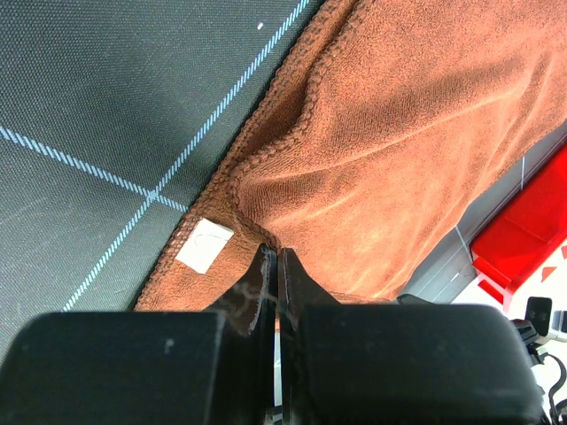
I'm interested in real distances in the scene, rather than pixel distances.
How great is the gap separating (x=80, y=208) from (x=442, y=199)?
268 mm

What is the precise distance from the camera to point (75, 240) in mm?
127

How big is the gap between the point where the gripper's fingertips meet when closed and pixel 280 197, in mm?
31

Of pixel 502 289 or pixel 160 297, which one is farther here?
pixel 502 289

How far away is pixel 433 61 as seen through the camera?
178 millimetres

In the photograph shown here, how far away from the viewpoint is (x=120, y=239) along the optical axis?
0.14 meters

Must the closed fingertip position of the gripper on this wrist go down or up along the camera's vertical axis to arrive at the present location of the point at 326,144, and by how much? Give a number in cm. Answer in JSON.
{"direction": "up", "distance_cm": 5.0}

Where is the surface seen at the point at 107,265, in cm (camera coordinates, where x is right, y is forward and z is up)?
(-7.2, 14.1, -2.1)

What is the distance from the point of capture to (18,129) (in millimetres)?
97

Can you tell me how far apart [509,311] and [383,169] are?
40.7cm

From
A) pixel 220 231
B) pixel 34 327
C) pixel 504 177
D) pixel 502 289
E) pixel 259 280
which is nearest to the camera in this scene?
pixel 34 327

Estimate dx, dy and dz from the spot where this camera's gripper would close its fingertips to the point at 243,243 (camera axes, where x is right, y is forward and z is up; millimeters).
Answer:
(-17, 25, 4)

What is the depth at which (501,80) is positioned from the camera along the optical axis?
22.0 cm

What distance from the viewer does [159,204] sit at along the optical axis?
0.455ft

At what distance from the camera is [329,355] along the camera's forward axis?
0.109ft

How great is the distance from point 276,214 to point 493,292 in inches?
21.64

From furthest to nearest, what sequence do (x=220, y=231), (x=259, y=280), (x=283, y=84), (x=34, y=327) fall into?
(x=220, y=231) → (x=283, y=84) → (x=259, y=280) → (x=34, y=327)

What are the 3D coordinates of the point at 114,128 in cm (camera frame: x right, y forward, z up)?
(-5.5, 11.2, 2.8)

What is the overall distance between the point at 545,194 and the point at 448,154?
0.30 metres

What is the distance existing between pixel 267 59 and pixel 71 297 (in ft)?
0.40

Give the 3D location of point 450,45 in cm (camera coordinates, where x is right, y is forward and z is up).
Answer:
(8.6, 17.9, 8.8)

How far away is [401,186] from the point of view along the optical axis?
240 millimetres

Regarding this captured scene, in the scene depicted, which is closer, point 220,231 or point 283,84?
point 283,84

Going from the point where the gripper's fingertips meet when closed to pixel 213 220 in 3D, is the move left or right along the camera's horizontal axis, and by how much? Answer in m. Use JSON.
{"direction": "left", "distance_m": 0.029}

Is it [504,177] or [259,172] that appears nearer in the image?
[259,172]

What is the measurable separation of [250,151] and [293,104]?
0.088 ft

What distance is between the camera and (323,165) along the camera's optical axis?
0.546ft
